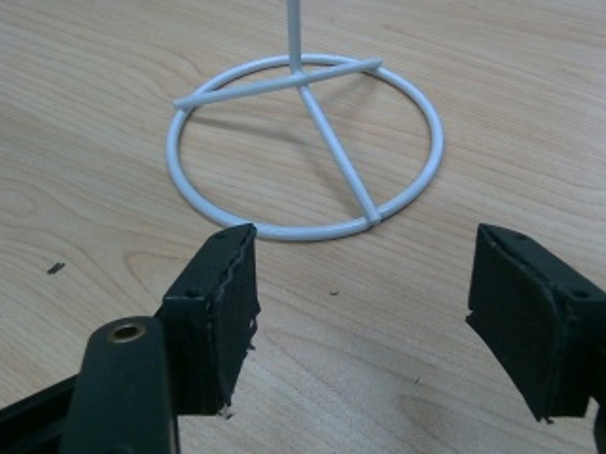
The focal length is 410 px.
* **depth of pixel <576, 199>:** 17.5 cm
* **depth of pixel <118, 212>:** 18.4 cm
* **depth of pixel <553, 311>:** 6.8 cm
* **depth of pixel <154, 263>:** 16.6 cm
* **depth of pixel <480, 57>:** 24.7 cm
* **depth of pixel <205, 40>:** 27.1 cm
